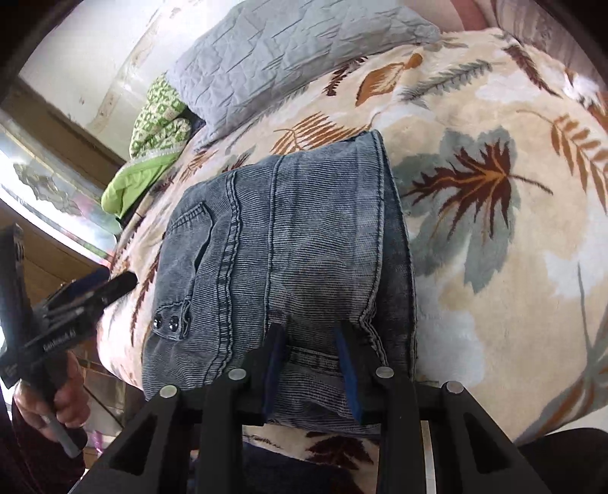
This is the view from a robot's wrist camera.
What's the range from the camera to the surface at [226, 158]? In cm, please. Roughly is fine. Approximately 39 cm.
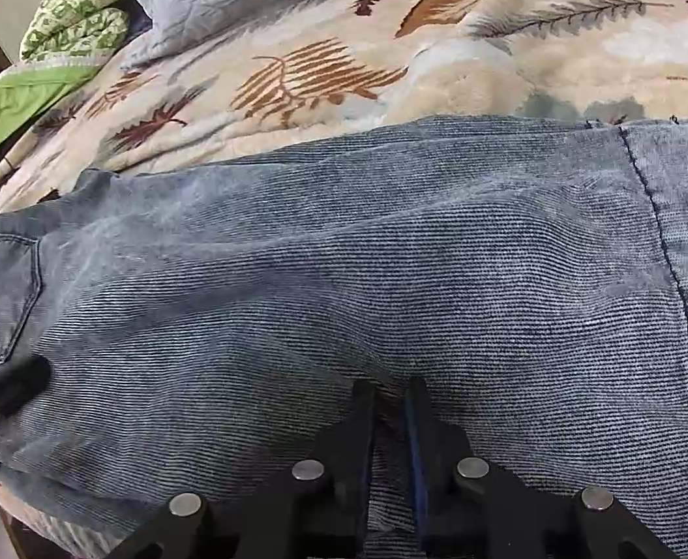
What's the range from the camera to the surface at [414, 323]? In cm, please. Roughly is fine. Approximately 12 cm.
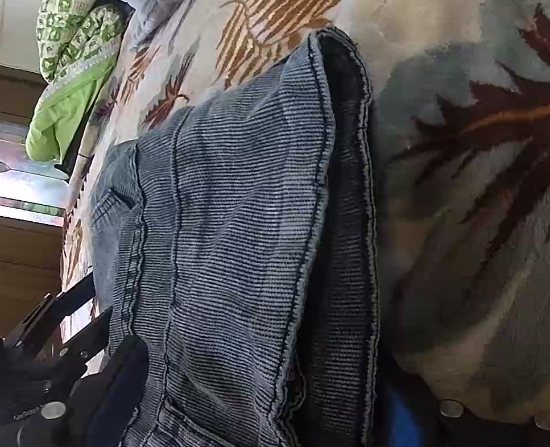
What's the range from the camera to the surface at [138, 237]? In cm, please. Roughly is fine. Approximately 17 cm.
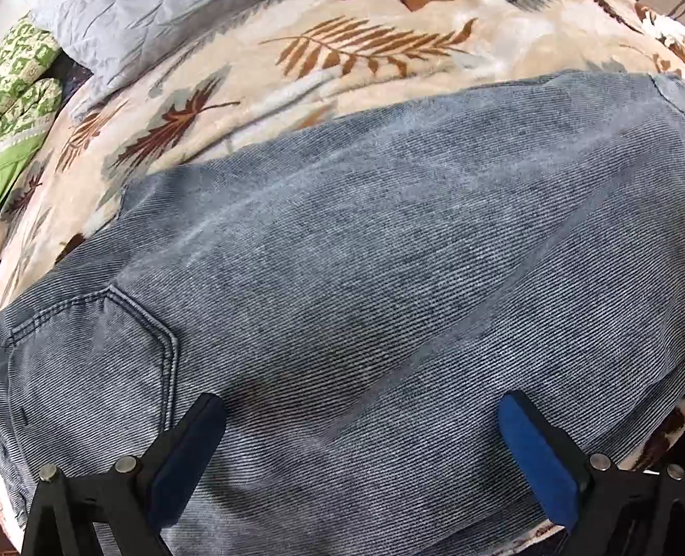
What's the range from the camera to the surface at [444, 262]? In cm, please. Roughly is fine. Approximately 10 cm.
